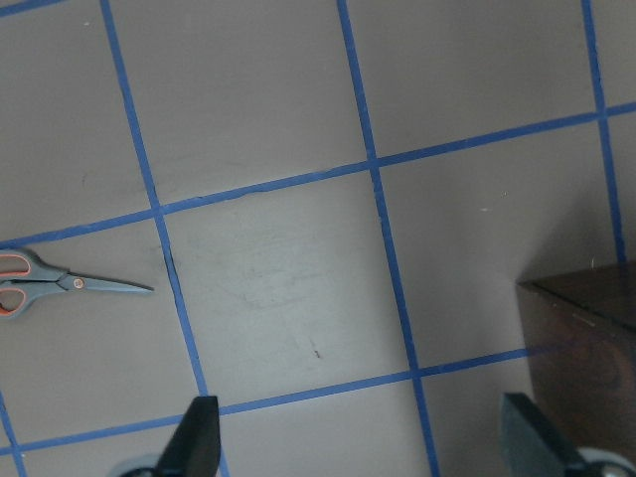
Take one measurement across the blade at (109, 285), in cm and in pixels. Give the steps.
Real span: about 10.4 cm
Opposite edges: (60, 281), (152, 290)
Span in pixels = sqrt((152 - 60)^2 + (290 - 281)^2) = 92 px
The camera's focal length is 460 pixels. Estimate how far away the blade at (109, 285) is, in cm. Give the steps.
Distance from the camera = focal length * real span / span in pixels = 460 * 10.4 / 92 = 52.0 cm
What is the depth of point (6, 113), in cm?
50.0
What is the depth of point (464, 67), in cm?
47.7
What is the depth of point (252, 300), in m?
0.515
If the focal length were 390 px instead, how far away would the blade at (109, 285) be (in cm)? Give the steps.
Distance from the camera = focal length * real span / span in pixels = 390 * 10.4 / 92 = 44.1 cm
